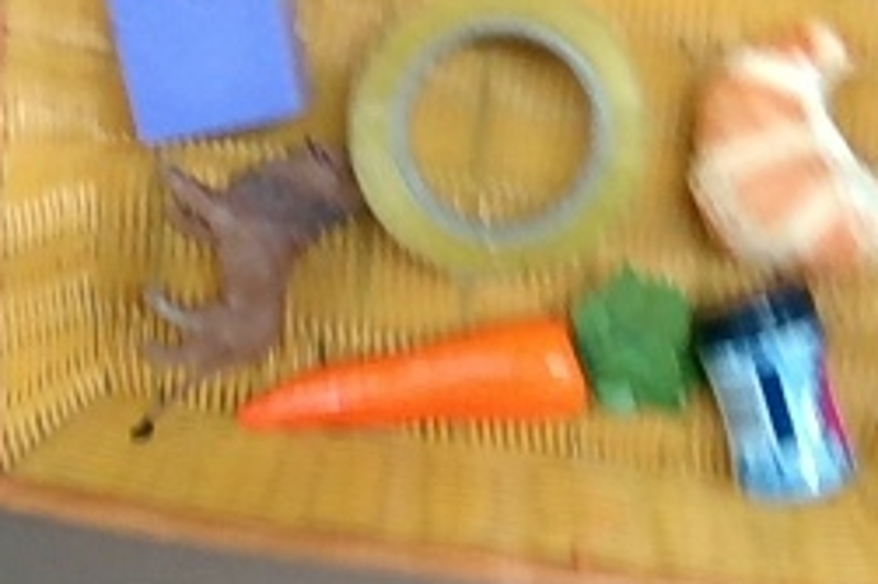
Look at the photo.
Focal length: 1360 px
If you cropped rows off the top of the photo one at a time, which of the carrot located at x=515, y=368 or the brown toy animal located at x=292, y=201 would disappear first?
the brown toy animal
Which side of the photo, top or bottom, should a crop start from so that the tape located at x=470, y=246 disappears before the carrot located at x=515, y=368?
top
For a person facing the camera, which one is on their right, the tape located at x=470, y=246 or the small can located at x=781, y=421?
the tape
A person faces the camera. To push the tape located at x=470, y=246 toward the small can located at x=781, y=421, which way should they slide it, their right or left?
left
Where should a robot be, left or right of the brown toy animal located at x=292, y=201, to pull it away from the side edge of the picture it's nearest?
right
To place a cup beside the brown toy animal located at x=292, y=201 on the side away from the carrot located at x=515, y=368, should it go left or right of the brown toy animal located at x=292, y=201 in the image?
left
